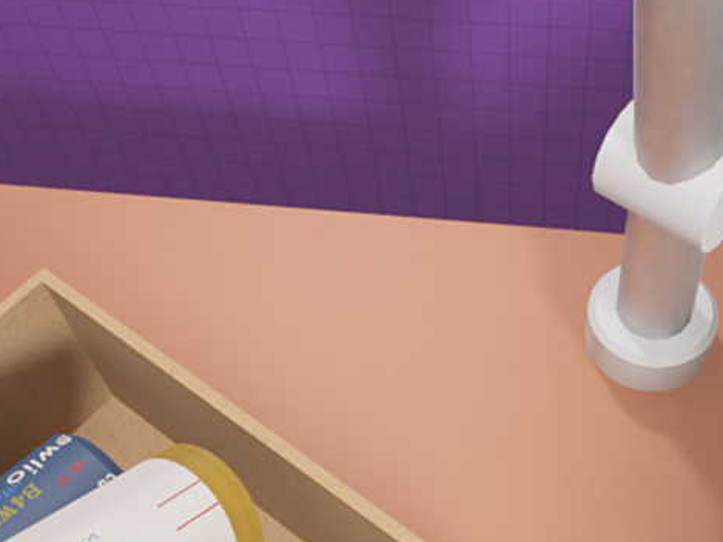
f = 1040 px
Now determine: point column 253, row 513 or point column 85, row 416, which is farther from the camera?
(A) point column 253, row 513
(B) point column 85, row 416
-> (B) point column 85, row 416
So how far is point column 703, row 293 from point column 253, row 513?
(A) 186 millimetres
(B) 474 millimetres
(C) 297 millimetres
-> (C) 297 millimetres
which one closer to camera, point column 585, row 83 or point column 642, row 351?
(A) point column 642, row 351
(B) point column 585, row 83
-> (A) point column 642, row 351
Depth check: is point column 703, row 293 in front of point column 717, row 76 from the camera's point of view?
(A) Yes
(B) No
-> (B) No
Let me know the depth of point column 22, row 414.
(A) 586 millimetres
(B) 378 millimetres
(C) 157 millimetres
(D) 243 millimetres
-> (A) 586 millimetres
